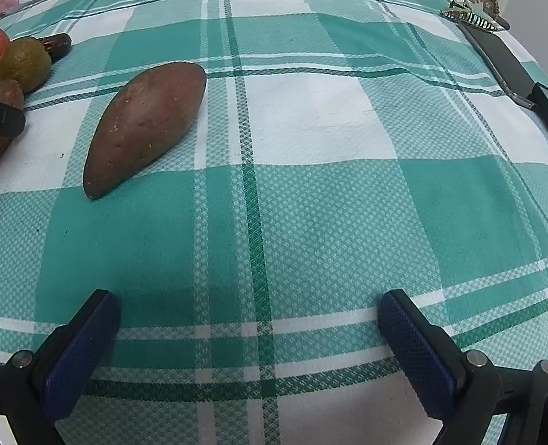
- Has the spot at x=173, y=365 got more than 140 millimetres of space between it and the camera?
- no
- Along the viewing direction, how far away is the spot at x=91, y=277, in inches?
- 4.3 inches
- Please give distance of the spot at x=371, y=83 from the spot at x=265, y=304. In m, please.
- 0.157 metres
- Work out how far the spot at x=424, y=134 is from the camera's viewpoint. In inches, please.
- 6.3 inches
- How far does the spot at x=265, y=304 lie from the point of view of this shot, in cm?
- 11.0 centimetres
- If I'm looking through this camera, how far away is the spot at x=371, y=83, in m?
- 0.181 metres
